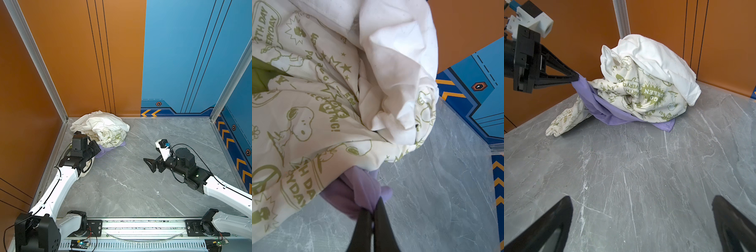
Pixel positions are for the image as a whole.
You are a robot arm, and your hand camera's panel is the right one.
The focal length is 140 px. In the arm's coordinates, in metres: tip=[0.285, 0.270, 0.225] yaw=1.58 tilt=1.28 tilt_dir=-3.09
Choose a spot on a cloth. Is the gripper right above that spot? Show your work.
Cloth: pixel (606, 111)
Going straight down, the gripper lands at: (657, 249)
Gap right in the image ≈ -0.111 m
Gap up in the image ≈ 0.263 m
Image right, in the arm's axes = (cos(yaw), sin(yaw)) = (cos(1.58), sin(1.58)) = (-0.009, 1.000)
Image up, in the arm's axes = (-sin(yaw), cos(yaw)) = (-1.000, -0.009)
Move = gap right × image right + gap up × image up = -0.111 × (-0.009, 1.000) + 0.263 × (-1.000, -0.009) = (-0.262, -0.113) m
New position = tip + move = (0.285, 0.270) + (-0.262, -0.113) = (0.023, 0.157) m
Distance to move = √((-0.262)² + (-0.113)²) = 0.285 m
Lined up (within 0.02 m)? 0.285 ≥ 0.02, so no
